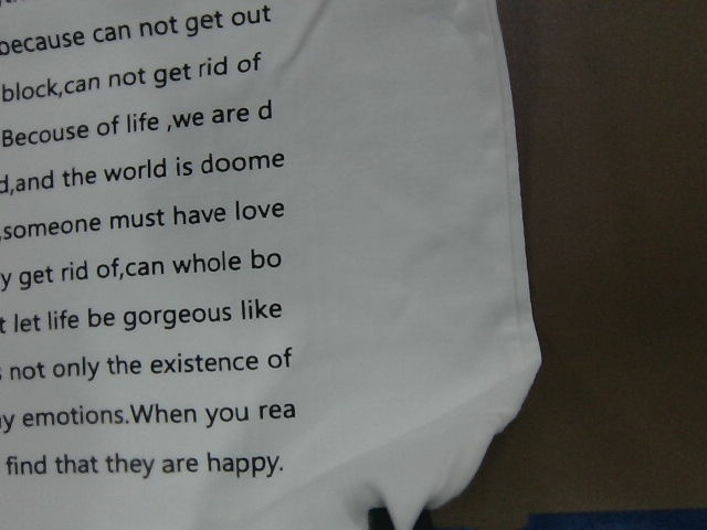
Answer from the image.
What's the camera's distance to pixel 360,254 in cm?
22.3
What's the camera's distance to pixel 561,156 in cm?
21.7
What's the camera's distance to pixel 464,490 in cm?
21.7
